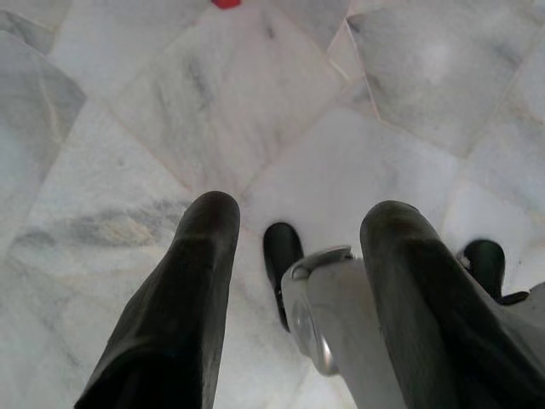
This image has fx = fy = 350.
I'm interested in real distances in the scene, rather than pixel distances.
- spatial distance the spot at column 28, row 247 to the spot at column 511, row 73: 38 inches.
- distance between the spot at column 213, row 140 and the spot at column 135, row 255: 10 inches.
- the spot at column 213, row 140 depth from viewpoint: 26 inches.
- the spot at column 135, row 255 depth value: 26 inches.
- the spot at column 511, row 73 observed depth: 25 inches.
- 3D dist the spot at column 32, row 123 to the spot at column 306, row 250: 23 inches.
